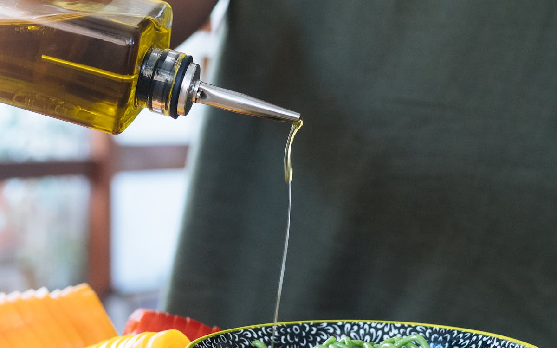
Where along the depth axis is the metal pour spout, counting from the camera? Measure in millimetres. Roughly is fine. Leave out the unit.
453

